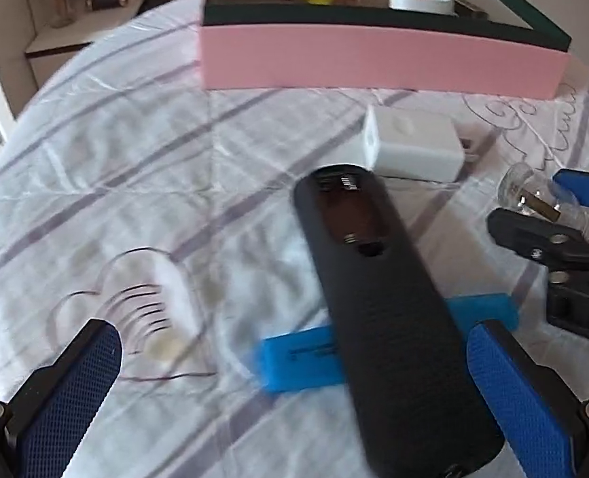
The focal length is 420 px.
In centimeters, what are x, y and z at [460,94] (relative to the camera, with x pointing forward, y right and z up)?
(27.5, 12.1, 10.3)

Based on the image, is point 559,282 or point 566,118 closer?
point 559,282

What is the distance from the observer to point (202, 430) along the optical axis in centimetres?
13.1

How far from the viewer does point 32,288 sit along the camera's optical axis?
0.157 meters

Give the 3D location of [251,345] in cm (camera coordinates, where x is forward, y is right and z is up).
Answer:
(15.2, -1.6, -4.0)

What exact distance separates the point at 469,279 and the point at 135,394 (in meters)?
0.145

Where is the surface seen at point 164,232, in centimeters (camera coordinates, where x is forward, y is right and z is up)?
(18.2, -5.8, 0.2)

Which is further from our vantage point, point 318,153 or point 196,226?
point 318,153

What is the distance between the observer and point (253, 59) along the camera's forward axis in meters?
0.246

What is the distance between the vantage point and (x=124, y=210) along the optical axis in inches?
7.37

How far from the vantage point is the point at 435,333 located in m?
0.132

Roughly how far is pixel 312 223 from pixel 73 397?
0.379ft

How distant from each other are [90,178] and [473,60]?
0.258 m

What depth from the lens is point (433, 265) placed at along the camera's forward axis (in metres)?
0.180

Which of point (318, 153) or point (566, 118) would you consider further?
point (566, 118)

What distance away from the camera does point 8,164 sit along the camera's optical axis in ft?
0.666

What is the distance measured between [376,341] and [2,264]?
167 millimetres

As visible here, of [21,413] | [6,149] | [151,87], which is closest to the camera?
[21,413]

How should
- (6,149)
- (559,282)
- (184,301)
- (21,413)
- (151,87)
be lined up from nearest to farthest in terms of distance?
(21,413) < (559,282) < (184,301) < (6,149) < (151,87)

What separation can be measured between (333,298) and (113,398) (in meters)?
0.088

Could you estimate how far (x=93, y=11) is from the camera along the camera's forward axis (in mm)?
969

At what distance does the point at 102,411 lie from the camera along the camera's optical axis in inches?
5.16

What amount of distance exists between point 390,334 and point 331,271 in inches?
1.34
